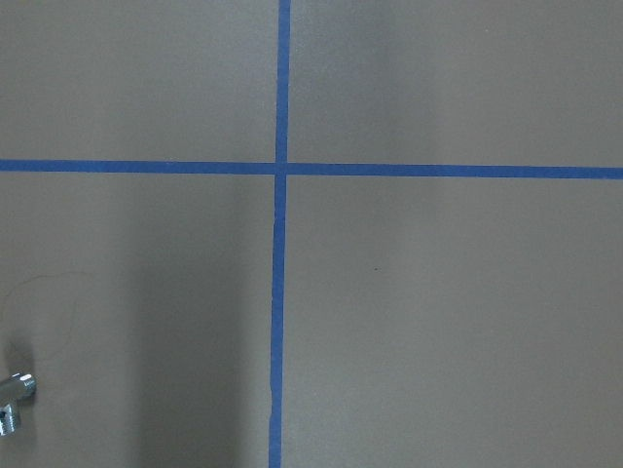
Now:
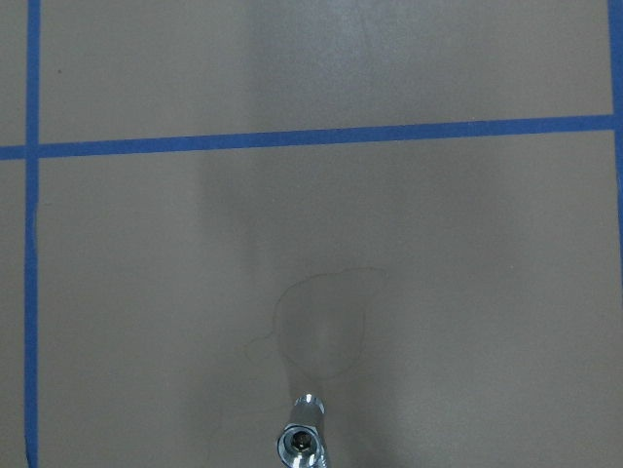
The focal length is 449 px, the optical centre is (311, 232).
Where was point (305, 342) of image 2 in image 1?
[25, 330]
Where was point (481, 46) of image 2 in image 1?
[182, 106]
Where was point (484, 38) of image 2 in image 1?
[185, 100]
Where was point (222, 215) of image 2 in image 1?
out of view
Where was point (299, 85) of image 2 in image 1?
[39, 124]
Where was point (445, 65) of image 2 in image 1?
[154, 119]
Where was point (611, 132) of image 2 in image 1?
[273, 178]
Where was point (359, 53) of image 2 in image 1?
[89, 103]
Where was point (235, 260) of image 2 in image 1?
out of view
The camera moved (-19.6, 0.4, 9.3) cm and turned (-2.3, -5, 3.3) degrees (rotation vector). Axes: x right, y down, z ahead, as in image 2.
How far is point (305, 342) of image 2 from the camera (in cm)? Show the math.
In image 1: (25, 330)
Lens distortion: small
With the camera's turn undone = (25, 330) rotated by (2.3, 5, -3.3) degrees = (84, 321)
Shift in x = 84 - 305 = -221 px
Pixels from centre = 84 - 311 = -227 px
Depth = (focal length * move right - pixels from centre * move ahead) / shift = (449 * (-19.6) - (-227) * 9.3) / (-221) = (-8800.4 - (-2111.1)) / (-221) = -6689.3 / (-221) = 30.3 cm
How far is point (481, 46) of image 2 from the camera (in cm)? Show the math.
In image 1: (182, 106)
Lens distortion: small
With the camera's turn undone = (182, 106) rotated by (2.3, 5, -3.3) degrees = (215, 96)
Shift in x = 215 - 481 = -266 px
Pixels from centre = 215 - 311 = -96 px
Depth = (focal length * move right - pixels from centre * move ahead) / shift = (449 * (-19.6) - (-96) * 9.3) / (-266) = (-8800.4 - (-892.8)) / (-266) = -7907.6 / (-266) = 29.7 cm
